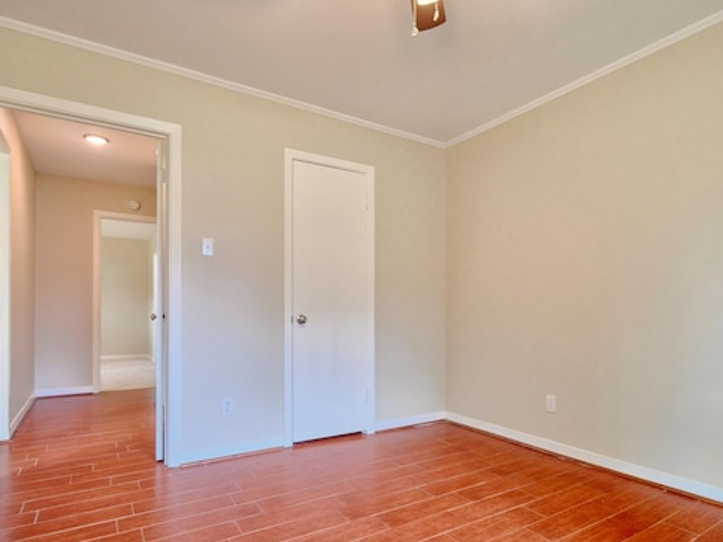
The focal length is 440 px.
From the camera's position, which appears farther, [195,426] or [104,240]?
[104,240]

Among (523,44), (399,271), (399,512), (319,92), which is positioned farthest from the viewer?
(399,271)

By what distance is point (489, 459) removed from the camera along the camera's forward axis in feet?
9.51

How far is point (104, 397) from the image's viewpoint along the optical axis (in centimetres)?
499

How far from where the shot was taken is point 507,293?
3.43 m

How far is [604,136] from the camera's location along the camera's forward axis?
2835 millimetres

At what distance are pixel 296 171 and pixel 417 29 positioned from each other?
1598 mm

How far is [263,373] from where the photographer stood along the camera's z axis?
10.3 feet

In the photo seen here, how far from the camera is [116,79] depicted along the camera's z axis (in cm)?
277

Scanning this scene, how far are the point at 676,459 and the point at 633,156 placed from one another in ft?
5.86

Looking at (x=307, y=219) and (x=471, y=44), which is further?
(x=307, y=219)

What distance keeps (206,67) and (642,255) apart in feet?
9.66

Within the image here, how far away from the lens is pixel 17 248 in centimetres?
395

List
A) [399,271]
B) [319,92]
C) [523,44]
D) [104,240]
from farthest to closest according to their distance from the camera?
[104,240]
[399,271]
[319,92]
[523,44]

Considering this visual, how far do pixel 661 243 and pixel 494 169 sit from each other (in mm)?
1480

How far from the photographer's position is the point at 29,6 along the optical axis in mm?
2380

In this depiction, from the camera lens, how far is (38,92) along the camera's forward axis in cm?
256

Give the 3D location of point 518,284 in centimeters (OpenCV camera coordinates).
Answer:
(122, 11, 335)

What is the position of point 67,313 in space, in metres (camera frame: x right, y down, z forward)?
(-3.38, 0.50, 5.17)

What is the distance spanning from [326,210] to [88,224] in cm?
347

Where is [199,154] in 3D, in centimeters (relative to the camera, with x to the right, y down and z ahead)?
(-107, -76, 300)

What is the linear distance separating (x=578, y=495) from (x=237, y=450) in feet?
7.07

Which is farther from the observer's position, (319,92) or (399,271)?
(399,271)
